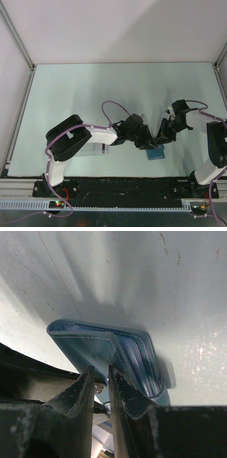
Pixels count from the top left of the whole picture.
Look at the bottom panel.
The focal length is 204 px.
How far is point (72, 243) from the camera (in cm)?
9.8
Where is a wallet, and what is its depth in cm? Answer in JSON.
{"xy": [109, 347], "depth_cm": 13.0}
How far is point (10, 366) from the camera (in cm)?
14.7
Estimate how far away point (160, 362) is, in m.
0.131
